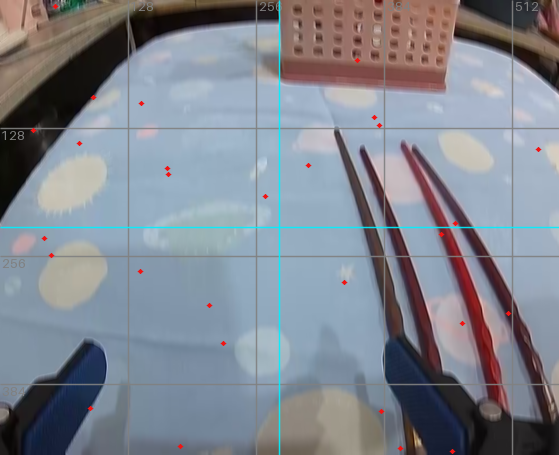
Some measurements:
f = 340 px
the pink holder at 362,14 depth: 0.26 metres
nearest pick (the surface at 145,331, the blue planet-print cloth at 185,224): The surface at 145,331
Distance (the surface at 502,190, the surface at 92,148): 0.33 metres
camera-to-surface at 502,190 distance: 0.22 metres
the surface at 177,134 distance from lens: 0.26 metres
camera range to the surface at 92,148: 0.25 metres
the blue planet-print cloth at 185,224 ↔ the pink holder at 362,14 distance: 0.25 metres
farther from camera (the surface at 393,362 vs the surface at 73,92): The surface at 73,92
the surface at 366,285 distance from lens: 0.17 metres
